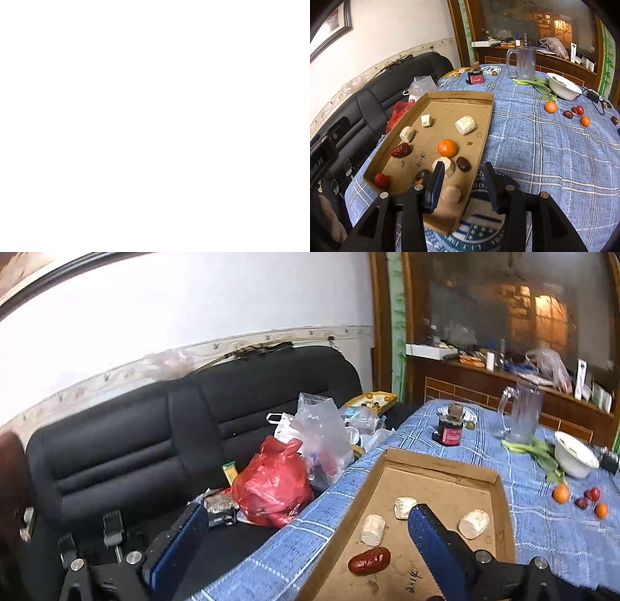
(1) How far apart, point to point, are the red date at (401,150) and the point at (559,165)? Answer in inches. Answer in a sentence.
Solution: A string stretched from the red date at (401,150) to the point at (559,165) would measure 12.1 inches.
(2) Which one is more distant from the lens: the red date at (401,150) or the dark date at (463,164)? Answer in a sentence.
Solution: When the red date at (401,150) and the dark date at (463,164) are compared by camera distance, the farther is the red date.
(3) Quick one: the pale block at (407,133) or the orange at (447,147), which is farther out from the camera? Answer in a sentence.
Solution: Comparing the pale block at (407,133) and the orange at (447,147), the more distant object is the pale block.
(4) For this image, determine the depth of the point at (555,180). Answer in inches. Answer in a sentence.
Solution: In this image, the depth of the point at (555,180) is roughly 5.6 inches.
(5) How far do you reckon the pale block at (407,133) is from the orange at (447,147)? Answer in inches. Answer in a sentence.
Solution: The 3D distance between the pale block at (407,133) and the orange at (447,147) comes to 4.3 inches.
